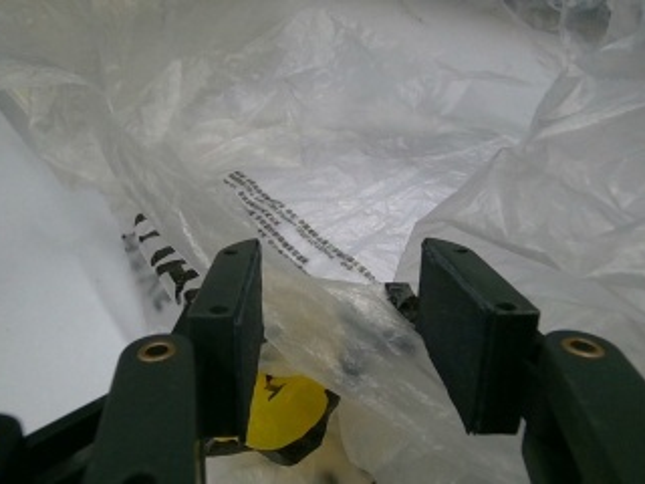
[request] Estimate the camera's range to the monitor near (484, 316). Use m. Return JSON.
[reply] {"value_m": null}
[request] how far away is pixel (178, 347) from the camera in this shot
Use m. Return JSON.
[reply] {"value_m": 0.066}
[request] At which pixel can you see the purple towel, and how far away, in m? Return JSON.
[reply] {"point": null, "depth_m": null}
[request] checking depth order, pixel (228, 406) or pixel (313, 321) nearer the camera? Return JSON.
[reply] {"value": "pixel (228, 406)"}
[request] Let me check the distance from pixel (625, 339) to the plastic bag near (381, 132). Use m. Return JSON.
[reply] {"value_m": 0.161}
